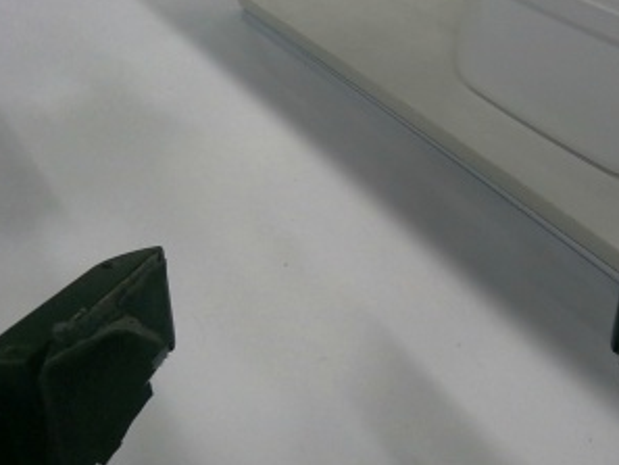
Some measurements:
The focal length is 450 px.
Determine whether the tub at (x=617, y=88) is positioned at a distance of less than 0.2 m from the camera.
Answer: Yes
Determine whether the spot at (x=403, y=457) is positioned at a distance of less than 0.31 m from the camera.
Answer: Yes
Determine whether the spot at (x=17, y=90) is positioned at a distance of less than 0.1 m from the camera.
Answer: No
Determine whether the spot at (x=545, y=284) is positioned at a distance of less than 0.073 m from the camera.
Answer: No
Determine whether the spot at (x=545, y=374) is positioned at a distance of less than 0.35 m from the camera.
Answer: Yes
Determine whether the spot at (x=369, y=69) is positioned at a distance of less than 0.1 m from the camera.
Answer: No
